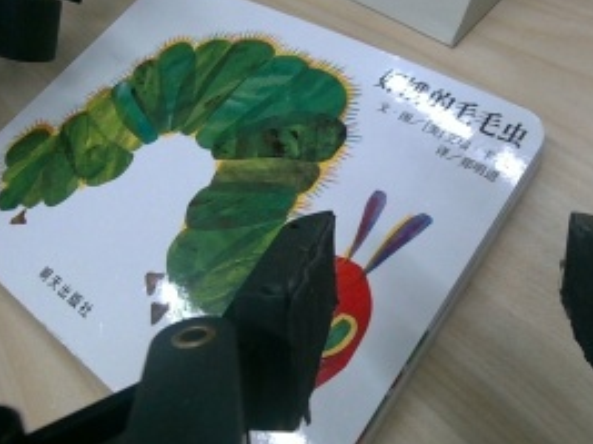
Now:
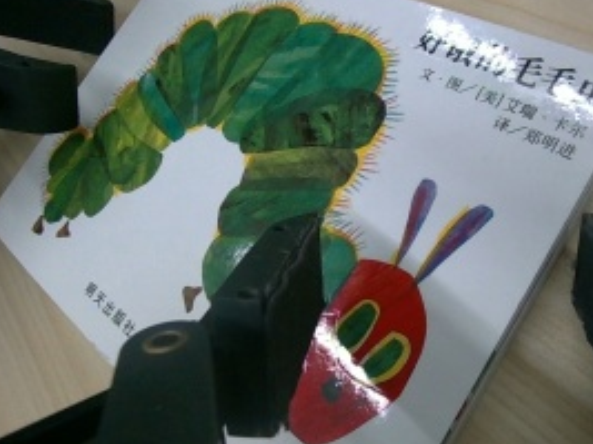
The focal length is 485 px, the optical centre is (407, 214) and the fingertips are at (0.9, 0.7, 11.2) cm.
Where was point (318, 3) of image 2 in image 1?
[293, 40]
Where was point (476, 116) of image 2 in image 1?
[422, 144]
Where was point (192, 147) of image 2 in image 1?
[162, 150]
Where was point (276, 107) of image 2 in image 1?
[249, 122]
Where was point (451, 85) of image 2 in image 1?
[404, 118]
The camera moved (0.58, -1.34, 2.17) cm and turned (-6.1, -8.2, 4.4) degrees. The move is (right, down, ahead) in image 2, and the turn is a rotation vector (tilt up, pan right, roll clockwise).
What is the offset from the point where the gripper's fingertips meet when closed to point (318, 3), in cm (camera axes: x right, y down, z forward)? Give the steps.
In image 1: (293, 40)
Lens distortion: small
With the camera's turn undone = (293, 40) rotated by (6.1, 8.2, -4.4) degrees = (346, -9)
Shift in x = 346 - 318 = 28 px
Pixels from centre = 346 - 407 = -61 px
Depth = (focal length × move right - pixels from centre × move ahead) / shift = (485 × 0.58 - (-61) × 2.17) / 28 = (281.3 - (-132.37)) / 28 = 413.67 / 28 = 14.8 cm
Right of the camera = (x - centre x) × depth / focal length = (318 - 407) × 14.8 / 485 = -2.7 cm
Down from the camera = (y - centre y) × depth / focal length = (3 - 214) × 14.8 / 485 = -6.4 cm
From the fingertips = (right, down, depth) - fingertips = (-2.7, -6.4, 14.8) - (0.9, 0.7, 11.2) = (-3.6, -7.1, 3.6) cm
Between the fingers? no
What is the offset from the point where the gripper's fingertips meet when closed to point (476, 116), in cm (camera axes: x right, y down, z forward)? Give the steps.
In image 1: (422, 144)
Lens distortion: small
With the camera's turn undone = (422, 144) rotated by (6.1, 8.2, -4.4) degrees = (486, 85)
Shift in y = 85 - 116 = -31 px
Pixels from centre = 85 - 214 = -129 px
Depth = (focal length × move down - pixels from centre × move ahead) / shift = (485 × (-1.34) - (-129) × 2.17) / (-31) = (-649.9 - (-279.93)) / (-31) = -369.97 / (-31) = 11.9 cm
Right of the camera = (x - centre x) × depth / focal length = (476 - 407) × 11.9 / 485 = 1.7 cm
Down from the camera = (y - centre y) × depth / focal length = (116 - 214) × 11.9 / 485 = -2.4 cm
From the fingertips = (right, down, depth) - fingertips = (1.7, -2.4, 11.9) - (0.9, 0.7, 11.2) = (0.8, -3.1, 0.7) cm
Between the fingers? no
